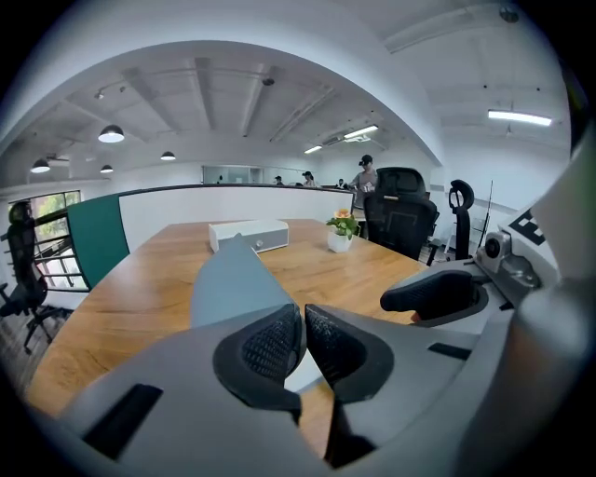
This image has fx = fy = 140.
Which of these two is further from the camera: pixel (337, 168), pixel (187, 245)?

pixel (337, 168)

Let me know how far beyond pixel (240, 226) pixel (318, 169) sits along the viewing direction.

roughly 17.6 ft

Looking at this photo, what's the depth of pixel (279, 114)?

roughly 11.4 ft

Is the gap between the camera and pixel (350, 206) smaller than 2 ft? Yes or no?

no

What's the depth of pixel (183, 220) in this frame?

roughly 2.4 ft

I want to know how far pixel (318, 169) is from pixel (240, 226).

roughly 20.5 ft

